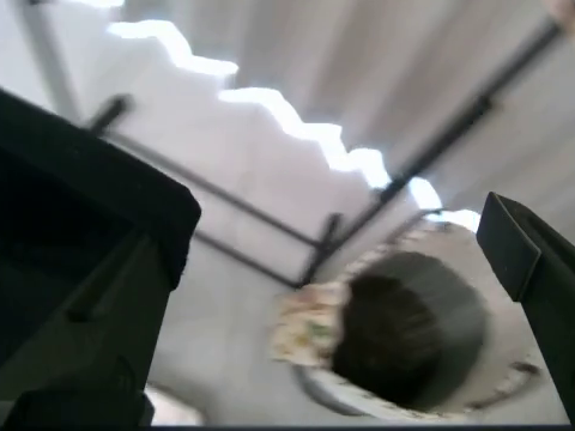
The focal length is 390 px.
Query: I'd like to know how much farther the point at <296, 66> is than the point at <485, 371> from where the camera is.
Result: The gap is 17 inches.
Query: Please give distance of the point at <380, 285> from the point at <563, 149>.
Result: Around 25 inches.
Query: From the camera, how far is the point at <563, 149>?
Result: Roughly 39 inches.
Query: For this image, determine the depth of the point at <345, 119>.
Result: Roughly 50 inches from the viewpoint.
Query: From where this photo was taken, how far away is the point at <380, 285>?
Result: Close to 40 inches.
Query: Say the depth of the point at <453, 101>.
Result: Approximately 41 inches.
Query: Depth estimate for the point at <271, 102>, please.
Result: I'd estimate 51 inches.
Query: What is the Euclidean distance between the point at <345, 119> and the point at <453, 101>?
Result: roughly 14 inches
